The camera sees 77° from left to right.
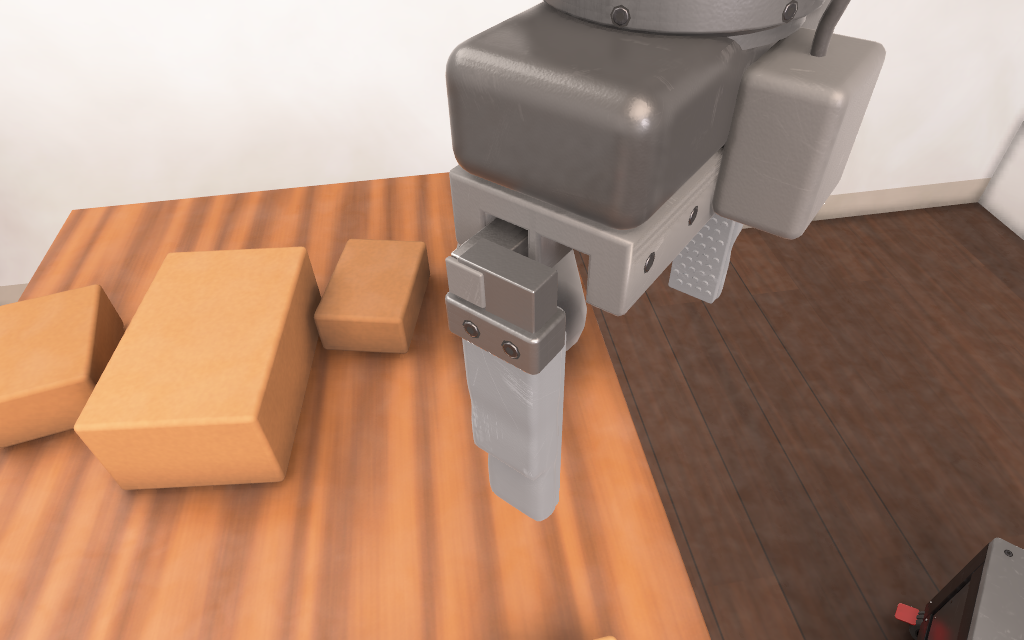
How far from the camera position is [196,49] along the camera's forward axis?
1.414m

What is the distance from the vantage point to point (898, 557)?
4.064 feet

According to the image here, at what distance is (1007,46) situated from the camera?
1.710 meters

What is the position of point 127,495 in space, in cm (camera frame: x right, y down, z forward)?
(-32.7, 14.9, 55.2)

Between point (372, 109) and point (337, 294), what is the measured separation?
41.02 inches

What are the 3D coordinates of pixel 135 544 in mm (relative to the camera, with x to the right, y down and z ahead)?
(-302, 180, 519)

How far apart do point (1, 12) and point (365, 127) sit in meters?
0.744

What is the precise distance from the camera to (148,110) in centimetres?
148.8

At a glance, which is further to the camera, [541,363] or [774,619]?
[774,619]

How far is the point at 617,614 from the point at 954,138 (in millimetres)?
2010

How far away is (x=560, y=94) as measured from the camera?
4.47 inches

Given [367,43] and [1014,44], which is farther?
[1014,44]

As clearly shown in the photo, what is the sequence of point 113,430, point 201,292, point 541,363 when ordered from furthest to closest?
point 201,292 > point 113,430 > point 541,363

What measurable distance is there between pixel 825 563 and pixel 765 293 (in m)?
0.778

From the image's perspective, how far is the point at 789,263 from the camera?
187.8 centimetres

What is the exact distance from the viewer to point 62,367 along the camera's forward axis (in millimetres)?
579

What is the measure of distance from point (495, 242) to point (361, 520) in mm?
445

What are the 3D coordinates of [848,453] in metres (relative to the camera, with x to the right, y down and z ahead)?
(0.731, 0.290, 1.409)

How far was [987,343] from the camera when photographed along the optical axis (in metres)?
1.634

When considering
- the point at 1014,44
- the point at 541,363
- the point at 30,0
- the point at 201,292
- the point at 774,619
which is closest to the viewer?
the point at 541,363

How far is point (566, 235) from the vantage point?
13.2 cm

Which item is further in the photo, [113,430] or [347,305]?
[347,305]

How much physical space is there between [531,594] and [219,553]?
9.77 inches
